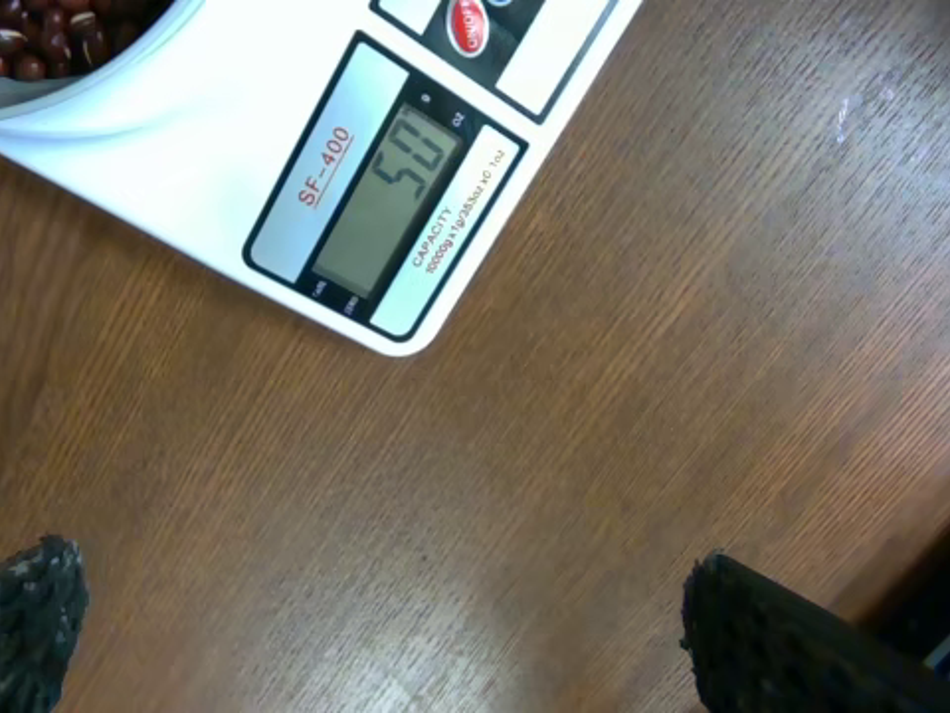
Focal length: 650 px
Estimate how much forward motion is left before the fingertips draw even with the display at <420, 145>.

It's 11.3 cm.

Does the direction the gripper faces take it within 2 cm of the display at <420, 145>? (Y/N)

N

